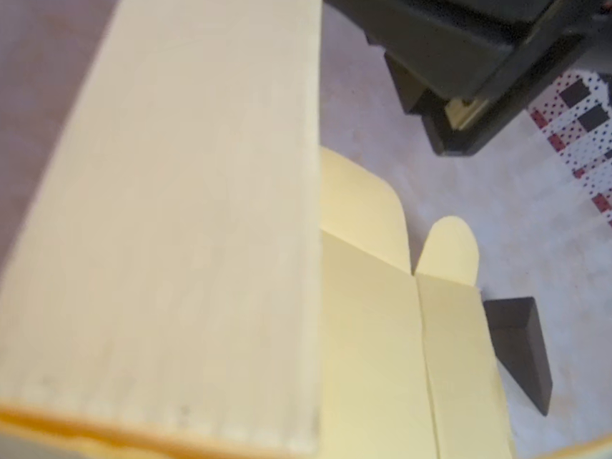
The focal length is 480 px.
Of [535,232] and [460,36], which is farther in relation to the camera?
[535,232]

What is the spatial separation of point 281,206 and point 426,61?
89 millimetres

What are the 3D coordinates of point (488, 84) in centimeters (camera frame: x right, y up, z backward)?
(4.8, 3.6, -15.3)

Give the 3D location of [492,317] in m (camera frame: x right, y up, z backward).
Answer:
(0.104, -0.050, -0.302)

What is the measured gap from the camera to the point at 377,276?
0.245 metres

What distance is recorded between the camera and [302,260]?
0.068 meters

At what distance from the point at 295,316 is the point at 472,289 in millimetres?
237

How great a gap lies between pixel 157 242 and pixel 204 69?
0.036m

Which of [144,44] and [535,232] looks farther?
[535,232]

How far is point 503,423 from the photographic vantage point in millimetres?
228

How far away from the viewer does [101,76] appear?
7.4 cm

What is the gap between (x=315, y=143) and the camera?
0.278ft

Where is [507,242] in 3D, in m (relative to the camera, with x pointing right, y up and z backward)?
(0.137, -0.013, -0.378)

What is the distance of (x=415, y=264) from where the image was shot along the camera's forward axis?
28.1 cm

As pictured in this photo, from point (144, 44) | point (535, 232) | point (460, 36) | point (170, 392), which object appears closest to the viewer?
point (170, 392)

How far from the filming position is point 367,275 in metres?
0.242

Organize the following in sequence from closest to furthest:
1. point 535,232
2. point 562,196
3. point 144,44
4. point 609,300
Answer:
1. point 144,44
2. point 535,232
3. point 609,300
4. point 562,196

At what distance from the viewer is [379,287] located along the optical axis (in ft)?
0.793

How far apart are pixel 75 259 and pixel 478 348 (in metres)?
0.232

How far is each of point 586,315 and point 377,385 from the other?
0.270 metres

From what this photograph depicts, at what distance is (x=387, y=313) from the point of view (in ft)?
0.766

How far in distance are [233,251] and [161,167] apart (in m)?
0.016
